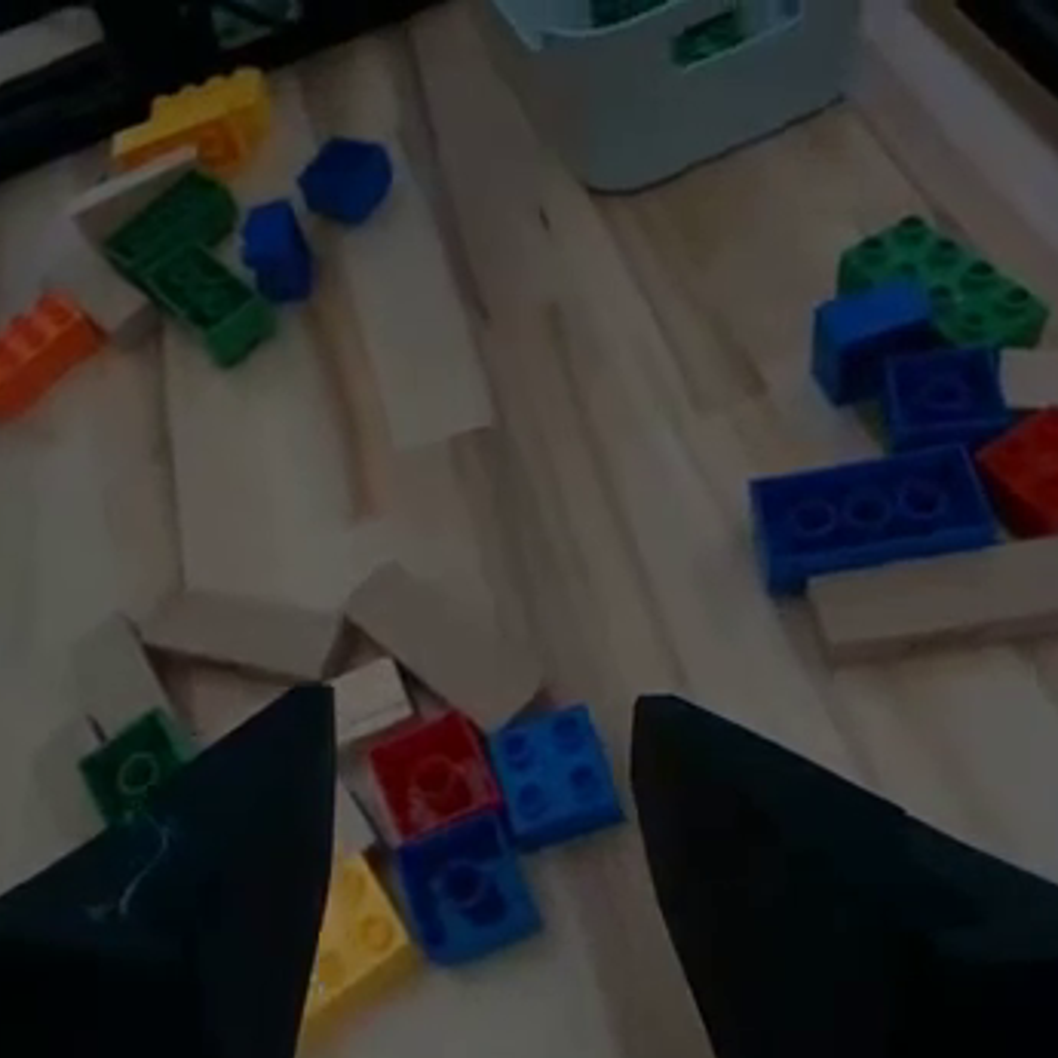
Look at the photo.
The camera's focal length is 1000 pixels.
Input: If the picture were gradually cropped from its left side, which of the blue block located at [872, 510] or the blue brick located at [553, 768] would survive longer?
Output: The blue block
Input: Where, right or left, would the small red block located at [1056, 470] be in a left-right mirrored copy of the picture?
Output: Left
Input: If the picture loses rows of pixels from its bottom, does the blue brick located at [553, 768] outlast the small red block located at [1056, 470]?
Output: No
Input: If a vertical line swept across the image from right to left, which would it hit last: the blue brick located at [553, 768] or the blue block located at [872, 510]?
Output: The blue brick
